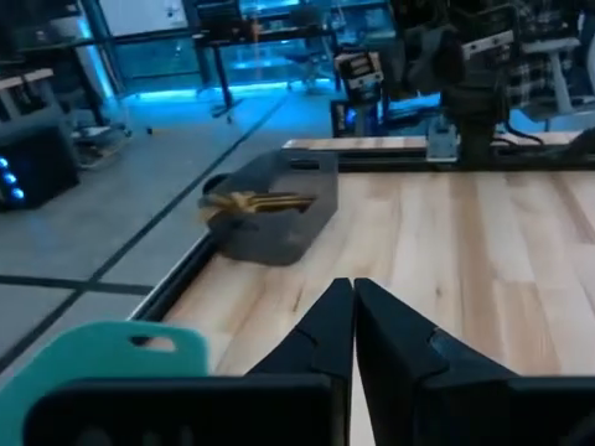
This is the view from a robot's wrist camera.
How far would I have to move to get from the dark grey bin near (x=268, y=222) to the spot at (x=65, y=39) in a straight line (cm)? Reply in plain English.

The distance is about 432 cm.

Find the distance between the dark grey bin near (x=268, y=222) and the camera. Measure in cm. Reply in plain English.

Approximately 48 cm.

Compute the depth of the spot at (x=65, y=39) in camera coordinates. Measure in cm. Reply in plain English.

I'd estimate 382 cm.

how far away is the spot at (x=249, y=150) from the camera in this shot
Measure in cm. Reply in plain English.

The depth is 339 cm.

